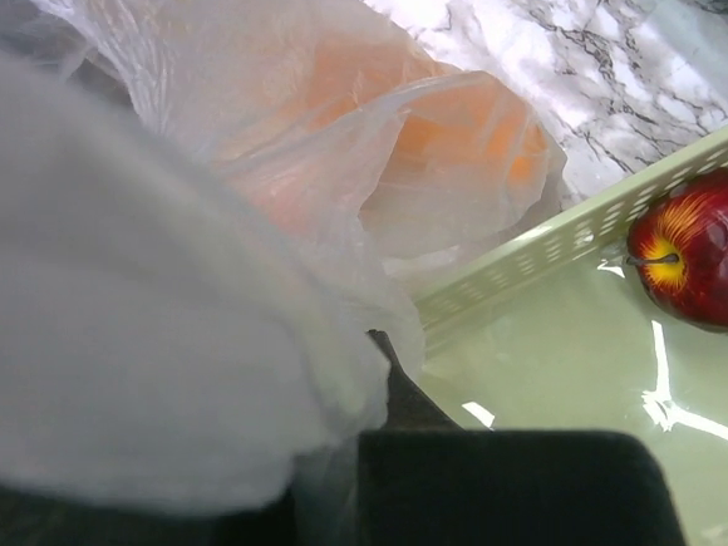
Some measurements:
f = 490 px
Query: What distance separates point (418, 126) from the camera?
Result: around 221 millimetres
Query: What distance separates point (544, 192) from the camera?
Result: around 282 millimetres
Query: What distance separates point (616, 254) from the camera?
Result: around 270 millimetres
